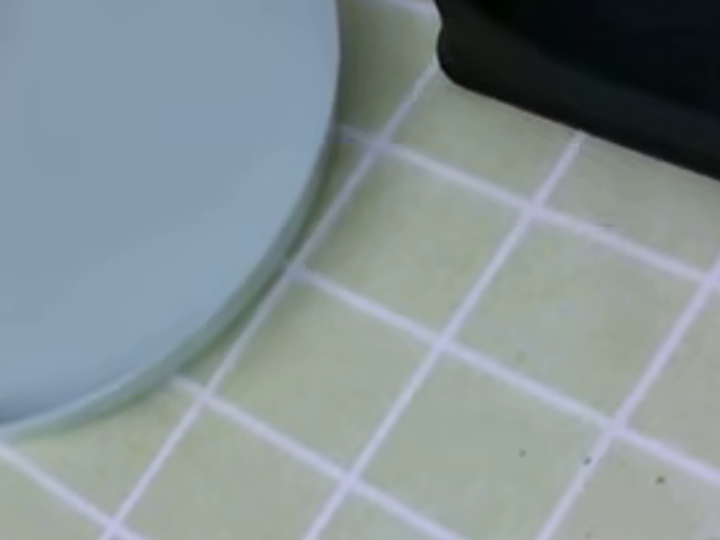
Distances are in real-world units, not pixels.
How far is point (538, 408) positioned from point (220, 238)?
0.106 metres

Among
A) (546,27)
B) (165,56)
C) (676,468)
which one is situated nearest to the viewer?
(676,468)

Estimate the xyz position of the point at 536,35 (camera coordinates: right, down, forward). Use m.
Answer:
(0.043, -0.058, 0.408)

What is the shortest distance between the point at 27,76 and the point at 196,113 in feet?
0.215

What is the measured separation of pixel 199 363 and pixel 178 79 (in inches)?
3.66

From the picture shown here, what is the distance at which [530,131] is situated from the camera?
16.19 inches

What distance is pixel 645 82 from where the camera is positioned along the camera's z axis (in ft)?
1.283

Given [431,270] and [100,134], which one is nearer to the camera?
[431,270]

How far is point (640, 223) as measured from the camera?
1.274 ft

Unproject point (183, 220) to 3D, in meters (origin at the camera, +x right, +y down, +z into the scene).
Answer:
(-0.049, -0.014, 0.438)

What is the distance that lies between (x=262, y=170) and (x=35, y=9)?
111 mm

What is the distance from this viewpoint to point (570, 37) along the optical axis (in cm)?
40.7

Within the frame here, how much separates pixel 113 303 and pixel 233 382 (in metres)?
0.048

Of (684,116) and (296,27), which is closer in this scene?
(684,116)

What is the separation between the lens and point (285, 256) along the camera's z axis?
420 mm

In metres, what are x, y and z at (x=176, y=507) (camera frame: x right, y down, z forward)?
(-0.046, 0.060, 0.397)

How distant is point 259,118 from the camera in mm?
445

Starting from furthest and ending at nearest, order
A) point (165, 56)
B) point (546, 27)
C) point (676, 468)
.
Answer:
point (165, 56) > point (546, 27) > point (676, 468)

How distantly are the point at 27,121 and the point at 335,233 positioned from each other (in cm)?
11.6

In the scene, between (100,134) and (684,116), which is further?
(100,134)

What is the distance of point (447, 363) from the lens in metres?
0.389

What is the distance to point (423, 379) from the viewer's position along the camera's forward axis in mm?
389

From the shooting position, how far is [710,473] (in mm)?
354
